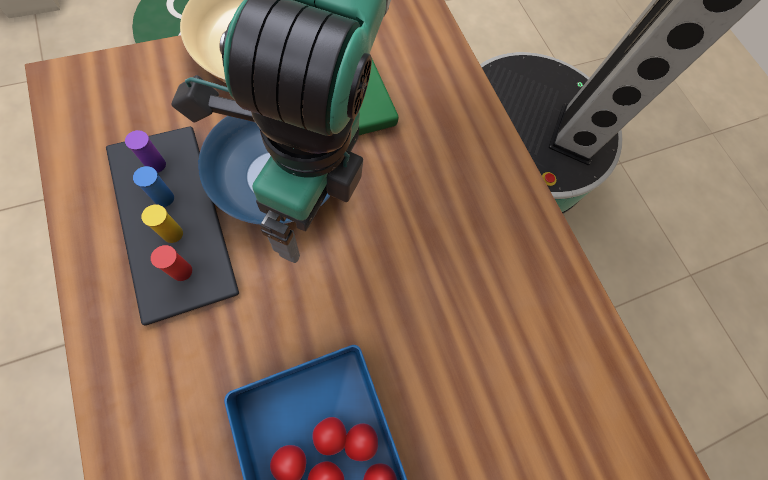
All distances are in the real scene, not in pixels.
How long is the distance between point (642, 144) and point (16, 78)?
244.3 cm

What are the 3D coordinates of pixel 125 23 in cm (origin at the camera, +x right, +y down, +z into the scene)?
(-103.1, -86.3, 164.8)

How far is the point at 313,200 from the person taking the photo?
1.117ft

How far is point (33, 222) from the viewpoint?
1336 millimetres

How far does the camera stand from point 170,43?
0.670 m

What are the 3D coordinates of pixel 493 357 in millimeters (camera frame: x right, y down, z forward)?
(147, 157, 553)

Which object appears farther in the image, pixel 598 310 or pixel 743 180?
pixel 743 180

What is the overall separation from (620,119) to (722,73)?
51.13 inches

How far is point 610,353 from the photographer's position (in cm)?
57.4

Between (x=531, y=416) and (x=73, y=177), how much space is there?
2.289ft

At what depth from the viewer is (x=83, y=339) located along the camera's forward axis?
0.504 meters

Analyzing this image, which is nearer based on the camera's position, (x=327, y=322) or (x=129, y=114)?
(x=327, y=322)

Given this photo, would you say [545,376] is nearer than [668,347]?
Yes

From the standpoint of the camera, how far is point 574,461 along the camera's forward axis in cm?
52.0

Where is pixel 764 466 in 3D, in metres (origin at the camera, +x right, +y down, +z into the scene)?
(1.226, 0.730, 1.331)

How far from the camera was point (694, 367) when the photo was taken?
55.90 inches

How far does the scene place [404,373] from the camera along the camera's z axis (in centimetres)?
53.3

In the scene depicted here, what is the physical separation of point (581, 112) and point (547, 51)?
84.3 cm

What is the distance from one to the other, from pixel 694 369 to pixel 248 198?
159.0 cm

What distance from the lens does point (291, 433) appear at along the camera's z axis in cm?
49.1

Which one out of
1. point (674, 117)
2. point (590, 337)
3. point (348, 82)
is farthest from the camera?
point (674, 117)

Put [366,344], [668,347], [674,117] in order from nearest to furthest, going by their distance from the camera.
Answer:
[366,344], [668,347], [674,117]

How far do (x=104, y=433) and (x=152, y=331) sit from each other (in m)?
0.120
